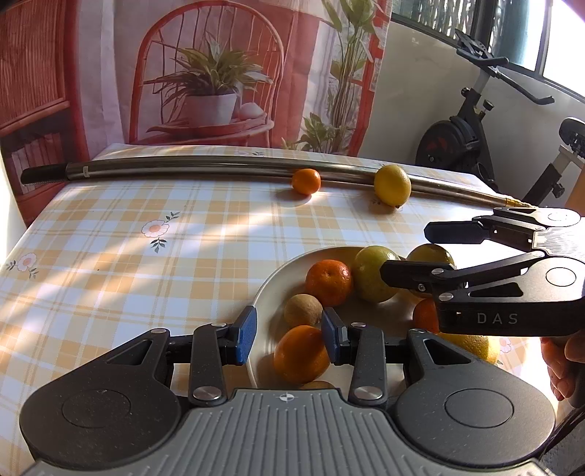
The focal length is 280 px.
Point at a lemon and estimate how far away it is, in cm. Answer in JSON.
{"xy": [393, 187], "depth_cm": 35.1}
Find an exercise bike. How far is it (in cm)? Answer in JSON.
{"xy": [453, 144], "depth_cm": 107.9}
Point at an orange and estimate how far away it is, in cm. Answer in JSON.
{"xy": [301, 359], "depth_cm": 14.9}
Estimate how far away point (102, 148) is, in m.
0.470
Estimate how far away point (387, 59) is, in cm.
112.5
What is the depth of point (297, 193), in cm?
36.5
